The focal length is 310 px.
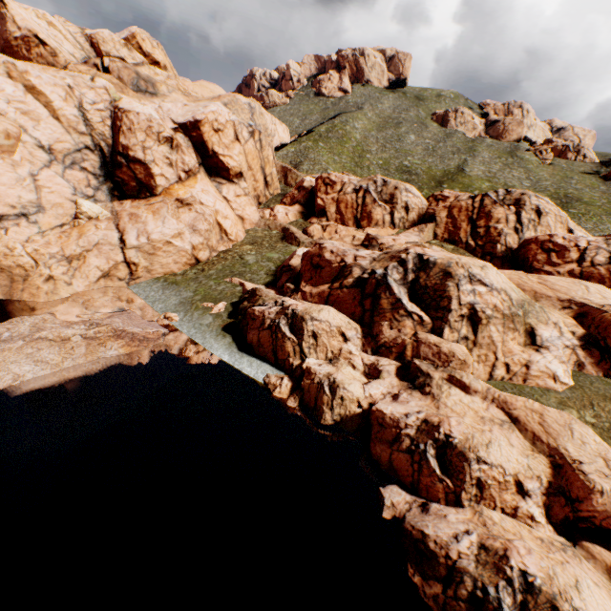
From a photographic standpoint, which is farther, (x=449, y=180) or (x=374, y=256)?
(x=449, y=180)

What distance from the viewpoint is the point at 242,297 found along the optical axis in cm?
2892

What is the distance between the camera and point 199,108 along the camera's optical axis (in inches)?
1602

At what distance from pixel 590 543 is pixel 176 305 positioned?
30078 mm

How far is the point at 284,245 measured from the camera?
39469mm

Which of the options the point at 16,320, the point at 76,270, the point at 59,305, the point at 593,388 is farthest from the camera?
the point at 76,270

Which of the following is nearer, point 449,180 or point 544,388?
point 544,388

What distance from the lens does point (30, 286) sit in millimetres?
25750

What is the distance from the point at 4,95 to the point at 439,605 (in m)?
50.5

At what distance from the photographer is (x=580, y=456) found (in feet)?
45.9

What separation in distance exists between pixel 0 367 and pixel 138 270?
1701 centimetres

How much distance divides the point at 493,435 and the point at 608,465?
16.1 ft

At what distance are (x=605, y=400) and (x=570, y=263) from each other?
17.1 metres

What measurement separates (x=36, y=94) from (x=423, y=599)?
50.4 meters

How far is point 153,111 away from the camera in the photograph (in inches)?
1469

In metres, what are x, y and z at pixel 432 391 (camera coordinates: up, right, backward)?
(-5.00, 7.38, -17.69)

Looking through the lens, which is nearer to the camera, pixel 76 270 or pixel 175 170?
pixel 76 270

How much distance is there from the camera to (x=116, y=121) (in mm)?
36750

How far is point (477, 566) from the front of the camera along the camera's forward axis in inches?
431

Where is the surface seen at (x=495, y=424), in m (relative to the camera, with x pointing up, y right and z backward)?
(-6.19, 9.91, -15.90)

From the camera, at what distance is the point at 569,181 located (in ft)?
207

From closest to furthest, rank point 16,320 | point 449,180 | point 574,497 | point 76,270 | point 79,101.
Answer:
point 574,497 → point 16,320 → point 76,270 → point 79,101 → point 449,180

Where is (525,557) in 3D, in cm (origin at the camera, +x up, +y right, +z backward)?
(-900, 787, -1093)
